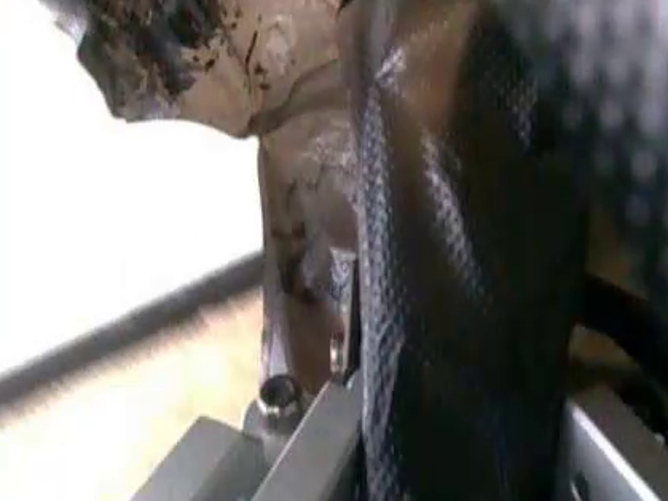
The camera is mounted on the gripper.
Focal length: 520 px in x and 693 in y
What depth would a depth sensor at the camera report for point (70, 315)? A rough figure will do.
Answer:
Close to 55 cm.
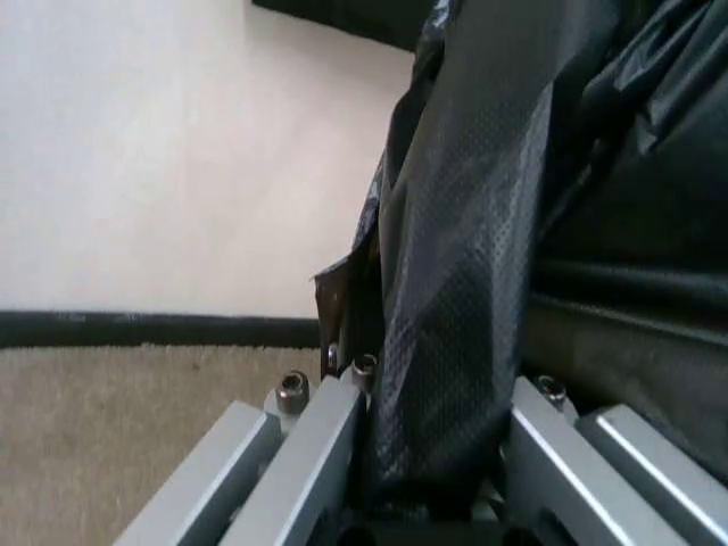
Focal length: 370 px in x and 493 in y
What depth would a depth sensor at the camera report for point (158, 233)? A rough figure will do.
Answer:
Close to 45 cm.
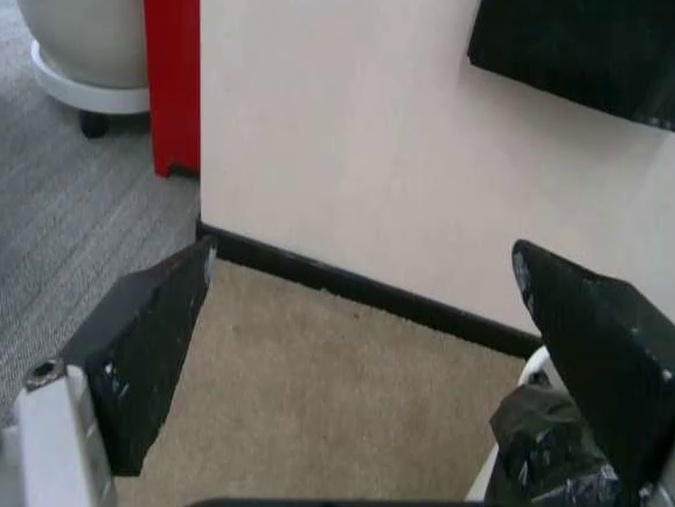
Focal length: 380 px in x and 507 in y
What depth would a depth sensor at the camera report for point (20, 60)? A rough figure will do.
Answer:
Close to 103 cm.
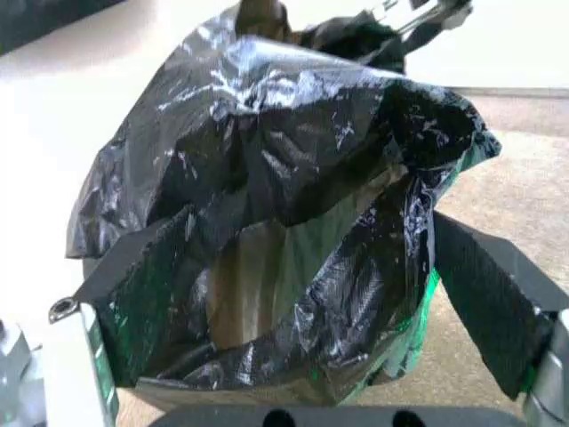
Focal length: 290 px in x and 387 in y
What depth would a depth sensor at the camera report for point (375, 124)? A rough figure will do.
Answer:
Close to 11 cm.
